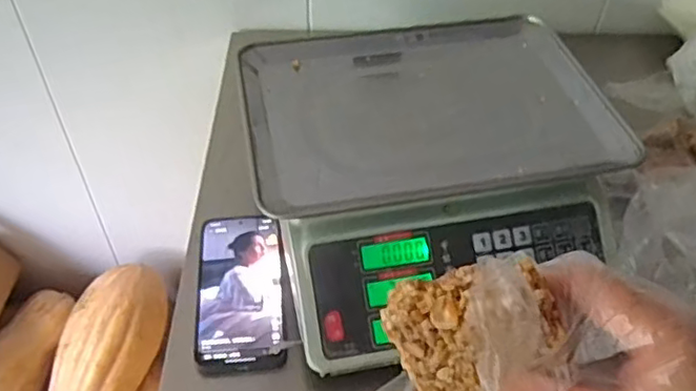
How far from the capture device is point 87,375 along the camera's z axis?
1.09 metres

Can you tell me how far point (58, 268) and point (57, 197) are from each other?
0.17m

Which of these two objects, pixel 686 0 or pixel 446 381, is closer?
pixel 446 381

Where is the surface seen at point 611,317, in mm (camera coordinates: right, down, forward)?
(103, 48, 254)

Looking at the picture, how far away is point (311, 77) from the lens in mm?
635

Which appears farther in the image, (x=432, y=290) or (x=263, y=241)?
(x=263, y=241)

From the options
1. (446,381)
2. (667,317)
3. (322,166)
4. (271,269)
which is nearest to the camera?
(667,317)

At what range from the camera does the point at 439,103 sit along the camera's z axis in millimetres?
616

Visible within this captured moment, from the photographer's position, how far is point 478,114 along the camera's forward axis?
1.984 ft

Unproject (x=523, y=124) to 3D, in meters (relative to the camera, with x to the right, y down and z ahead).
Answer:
(0.162, -0.066, 0.596)

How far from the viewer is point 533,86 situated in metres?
0.62

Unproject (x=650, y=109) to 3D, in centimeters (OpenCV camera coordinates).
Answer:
(33.4, -9.5, 71.7)

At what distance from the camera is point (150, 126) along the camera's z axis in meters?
1.03

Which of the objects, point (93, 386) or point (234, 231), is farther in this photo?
point (93, 386)

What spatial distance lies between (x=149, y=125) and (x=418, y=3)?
0.47 meters

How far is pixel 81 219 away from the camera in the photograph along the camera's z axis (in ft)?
3.87

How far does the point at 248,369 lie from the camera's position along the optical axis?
1.800 feet

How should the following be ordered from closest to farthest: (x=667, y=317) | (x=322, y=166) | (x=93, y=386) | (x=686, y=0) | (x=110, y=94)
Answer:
(x=667, y=317)
(x=322, y=166)
(x=686, y=0)
(x=110, y=94)
(x=93, y=386)

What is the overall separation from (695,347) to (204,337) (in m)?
0.41

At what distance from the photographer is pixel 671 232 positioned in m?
0.55

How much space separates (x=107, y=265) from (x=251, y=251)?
0.74 meters

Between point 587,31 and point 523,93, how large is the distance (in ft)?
1.17
